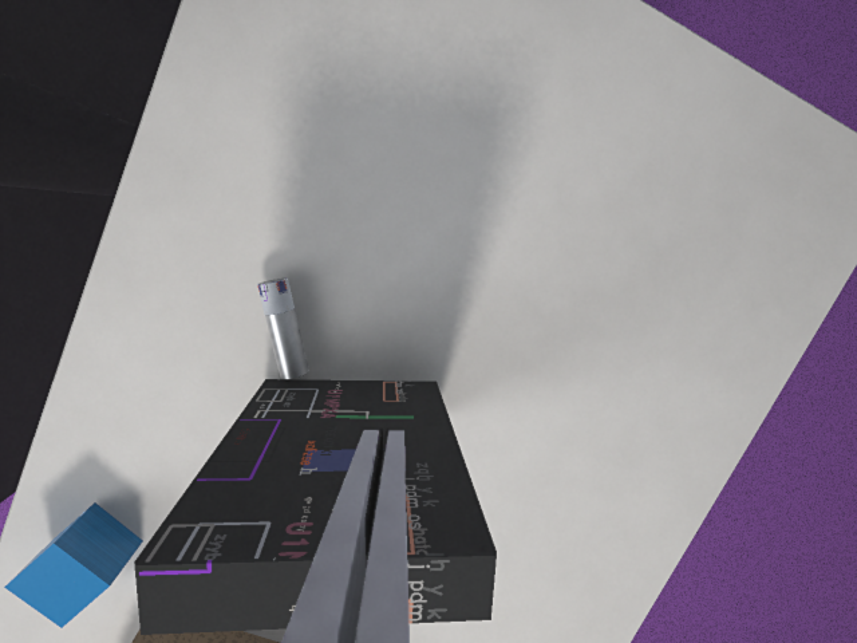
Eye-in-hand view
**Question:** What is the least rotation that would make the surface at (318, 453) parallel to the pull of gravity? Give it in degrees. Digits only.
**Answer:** 0

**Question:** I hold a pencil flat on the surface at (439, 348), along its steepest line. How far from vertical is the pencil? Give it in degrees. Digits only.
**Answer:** 90

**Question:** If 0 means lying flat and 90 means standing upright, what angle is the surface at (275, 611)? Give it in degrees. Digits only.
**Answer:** 0

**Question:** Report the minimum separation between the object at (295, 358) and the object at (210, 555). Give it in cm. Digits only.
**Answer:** 0.5

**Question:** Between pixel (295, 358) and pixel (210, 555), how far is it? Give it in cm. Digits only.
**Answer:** 17.6

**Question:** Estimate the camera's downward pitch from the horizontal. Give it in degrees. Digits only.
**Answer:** 77

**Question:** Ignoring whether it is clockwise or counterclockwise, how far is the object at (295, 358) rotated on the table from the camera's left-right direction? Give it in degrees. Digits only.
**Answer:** 81

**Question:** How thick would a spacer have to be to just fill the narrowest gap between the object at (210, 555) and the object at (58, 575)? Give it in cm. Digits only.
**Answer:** 14.3

